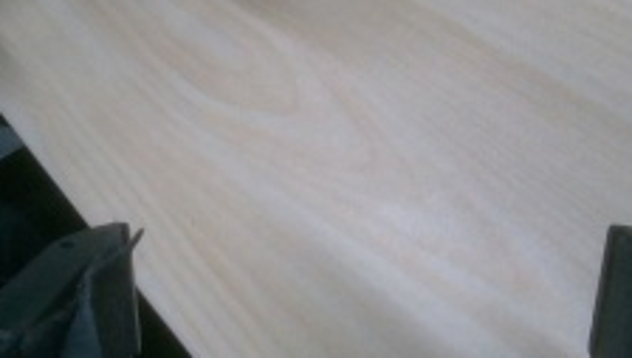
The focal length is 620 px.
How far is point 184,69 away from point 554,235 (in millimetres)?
118

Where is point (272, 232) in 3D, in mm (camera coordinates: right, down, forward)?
(-11, 14, 154)

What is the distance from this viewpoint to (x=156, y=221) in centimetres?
16.5

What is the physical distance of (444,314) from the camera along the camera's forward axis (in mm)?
133

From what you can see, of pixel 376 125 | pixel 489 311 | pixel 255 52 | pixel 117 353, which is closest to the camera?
pixel 117 353

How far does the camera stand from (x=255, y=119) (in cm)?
17.4

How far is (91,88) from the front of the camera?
7.81 inches

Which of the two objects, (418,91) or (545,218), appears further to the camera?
(418,91)

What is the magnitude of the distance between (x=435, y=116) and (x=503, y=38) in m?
0.03

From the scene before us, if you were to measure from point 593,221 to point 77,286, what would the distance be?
0.356ft

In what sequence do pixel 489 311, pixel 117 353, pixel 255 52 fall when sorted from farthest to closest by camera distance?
pixel 255 52 > pixel 489 311 > pixel 117 353

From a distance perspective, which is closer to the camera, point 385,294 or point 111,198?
point 385,294

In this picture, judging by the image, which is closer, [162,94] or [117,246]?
[117,246]

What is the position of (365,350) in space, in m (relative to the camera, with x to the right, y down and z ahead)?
(0.011, 0.038, 0.133)

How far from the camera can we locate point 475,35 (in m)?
0.17

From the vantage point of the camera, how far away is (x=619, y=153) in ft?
0.47

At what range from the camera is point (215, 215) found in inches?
6.35

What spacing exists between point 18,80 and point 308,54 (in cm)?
10.4

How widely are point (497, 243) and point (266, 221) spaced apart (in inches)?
2.23

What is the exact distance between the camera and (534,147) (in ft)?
0.48

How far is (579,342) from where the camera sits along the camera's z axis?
123 millimetres

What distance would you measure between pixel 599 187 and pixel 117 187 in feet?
0.41

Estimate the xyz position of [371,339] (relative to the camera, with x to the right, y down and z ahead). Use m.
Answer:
(0.012, 0.036, 0.134)
